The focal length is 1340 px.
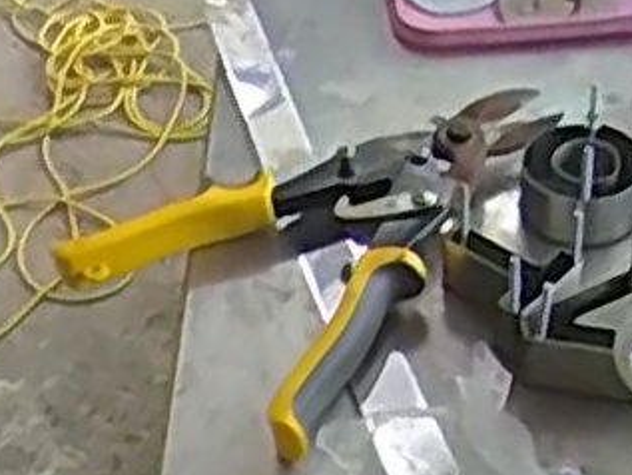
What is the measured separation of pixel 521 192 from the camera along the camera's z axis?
618 mm

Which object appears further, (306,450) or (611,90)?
(611,90)

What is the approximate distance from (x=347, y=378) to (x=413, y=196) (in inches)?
3.68

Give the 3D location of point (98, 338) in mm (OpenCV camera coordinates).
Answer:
(-269, 125, 1643)

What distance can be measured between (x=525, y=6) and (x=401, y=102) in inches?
4.38

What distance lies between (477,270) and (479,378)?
0.13 meters

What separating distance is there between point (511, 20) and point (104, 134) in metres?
1.30

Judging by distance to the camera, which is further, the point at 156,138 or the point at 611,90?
the point at 156,138

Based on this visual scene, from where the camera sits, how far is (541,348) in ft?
1.71

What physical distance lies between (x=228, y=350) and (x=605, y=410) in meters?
0.16

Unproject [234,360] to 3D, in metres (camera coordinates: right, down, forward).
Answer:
(-0.034, 0.051, 0.554)

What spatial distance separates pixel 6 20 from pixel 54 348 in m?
0.72

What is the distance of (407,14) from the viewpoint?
777 mm

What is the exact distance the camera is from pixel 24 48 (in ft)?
6.96

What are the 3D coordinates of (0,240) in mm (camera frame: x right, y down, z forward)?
(-429, 4, 1816)

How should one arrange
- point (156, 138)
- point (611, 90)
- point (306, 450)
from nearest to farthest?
point (306, 450)
point (611, 90)
point (156, 138)

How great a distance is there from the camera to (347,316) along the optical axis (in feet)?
1.78

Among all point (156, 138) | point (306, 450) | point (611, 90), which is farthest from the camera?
point (156, 138)

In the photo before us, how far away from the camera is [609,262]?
0.60m

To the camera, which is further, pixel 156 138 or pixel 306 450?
pixel 156 138

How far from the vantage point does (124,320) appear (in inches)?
65.99

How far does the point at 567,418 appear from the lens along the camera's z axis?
1.744 feet

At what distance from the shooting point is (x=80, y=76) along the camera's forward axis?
6.716 ft
